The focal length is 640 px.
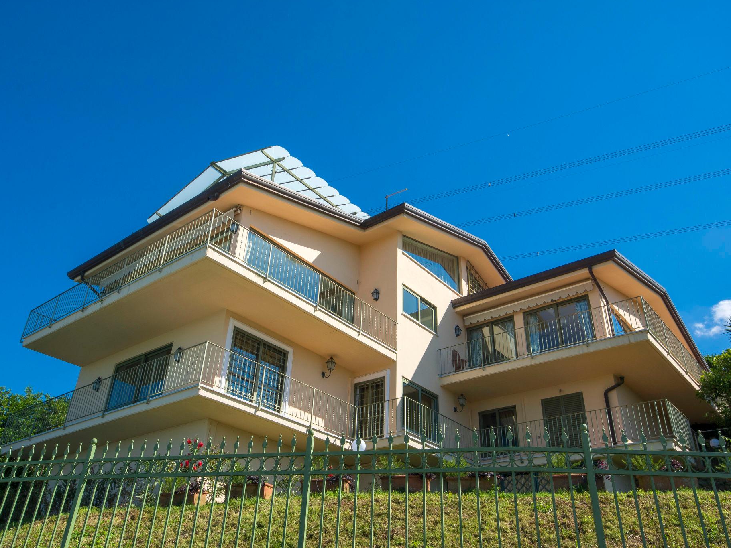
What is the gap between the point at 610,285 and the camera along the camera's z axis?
19911mm

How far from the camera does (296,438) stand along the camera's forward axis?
1703 cm

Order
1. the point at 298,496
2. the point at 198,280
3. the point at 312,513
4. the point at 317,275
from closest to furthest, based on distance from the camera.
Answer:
the point at 312,513
the point at 298,496
the point at 198,280
the point at 317,275

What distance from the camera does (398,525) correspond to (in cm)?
940

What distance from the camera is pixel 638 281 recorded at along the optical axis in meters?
19.5

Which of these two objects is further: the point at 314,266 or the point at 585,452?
the point at 314,266

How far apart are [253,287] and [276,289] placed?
0.61m

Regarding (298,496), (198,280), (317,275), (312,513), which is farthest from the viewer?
(317,275)

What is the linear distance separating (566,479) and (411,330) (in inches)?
288

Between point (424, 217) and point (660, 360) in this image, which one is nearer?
point (660, 360)

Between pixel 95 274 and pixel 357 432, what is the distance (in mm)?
10966

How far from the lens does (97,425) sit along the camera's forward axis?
17.2 metres

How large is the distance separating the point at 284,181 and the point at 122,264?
6078mm

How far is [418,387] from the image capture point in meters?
18.9

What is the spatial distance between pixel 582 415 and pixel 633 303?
15.4ft

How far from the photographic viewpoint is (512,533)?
8944mm

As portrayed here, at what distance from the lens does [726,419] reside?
666 inches

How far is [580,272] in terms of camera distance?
764 inches

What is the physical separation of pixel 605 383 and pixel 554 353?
1674mm

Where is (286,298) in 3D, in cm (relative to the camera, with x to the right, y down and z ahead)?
(-205, 63, 1644)

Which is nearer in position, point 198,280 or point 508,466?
point 508,466

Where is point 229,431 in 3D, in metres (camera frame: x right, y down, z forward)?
(-3.47, 4.02, 16.33)

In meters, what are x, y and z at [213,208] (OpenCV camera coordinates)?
(-4.31, -1.85, 18.07)
